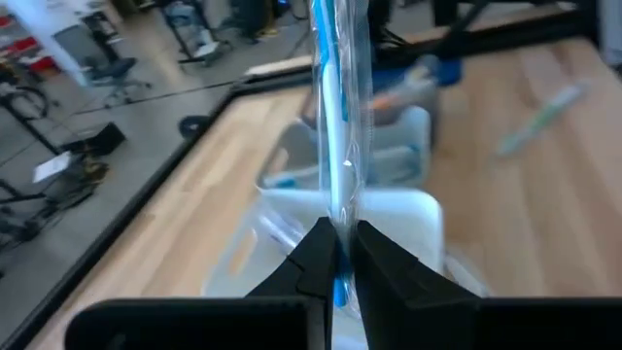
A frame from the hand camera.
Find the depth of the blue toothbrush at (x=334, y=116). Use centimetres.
About 9.9 cm.

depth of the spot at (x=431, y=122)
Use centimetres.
Maybe 48.2 cm.

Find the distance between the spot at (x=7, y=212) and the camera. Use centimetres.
Looks like 271.8 cm.

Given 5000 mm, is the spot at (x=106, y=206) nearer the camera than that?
yes

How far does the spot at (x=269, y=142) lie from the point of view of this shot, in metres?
Roughly 0.594 m from the viewpoint.

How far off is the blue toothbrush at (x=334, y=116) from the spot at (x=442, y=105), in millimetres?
Somewhere around 465 mm.

